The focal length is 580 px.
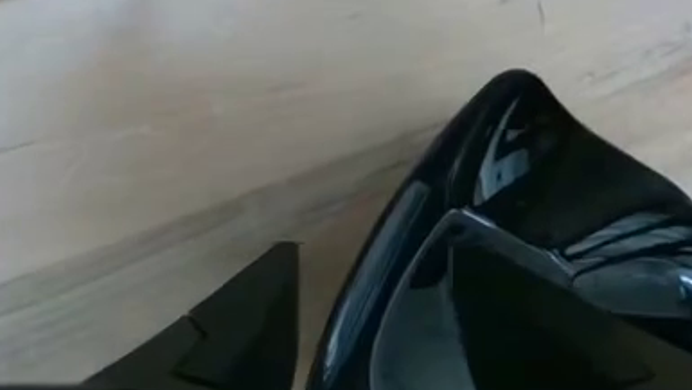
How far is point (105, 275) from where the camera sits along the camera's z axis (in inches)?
4.14

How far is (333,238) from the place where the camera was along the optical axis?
11.7 cm

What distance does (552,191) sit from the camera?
0.099m

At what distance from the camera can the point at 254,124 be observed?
108mm

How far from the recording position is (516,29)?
0.120 metres

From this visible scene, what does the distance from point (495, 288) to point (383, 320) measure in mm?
18

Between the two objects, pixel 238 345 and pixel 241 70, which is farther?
pixel 241 70

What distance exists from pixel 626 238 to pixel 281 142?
2.53 inches

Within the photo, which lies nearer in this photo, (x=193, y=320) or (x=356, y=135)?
(x=193, y=320)

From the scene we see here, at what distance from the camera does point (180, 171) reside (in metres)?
0.106

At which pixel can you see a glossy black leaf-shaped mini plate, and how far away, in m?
[540,203], 0.099 m

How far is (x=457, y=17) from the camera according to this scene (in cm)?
11.6

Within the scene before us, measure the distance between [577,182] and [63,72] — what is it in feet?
0.294

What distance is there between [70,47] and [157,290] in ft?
0.151

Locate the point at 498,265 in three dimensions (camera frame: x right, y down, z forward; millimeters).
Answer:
(25, 11, 96)

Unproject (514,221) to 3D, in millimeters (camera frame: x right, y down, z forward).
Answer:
(28, 4, 98)

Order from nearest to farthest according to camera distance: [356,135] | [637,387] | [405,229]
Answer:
[637,387]
[405,229]
[356,135]

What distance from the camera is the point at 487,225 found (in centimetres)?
9.6
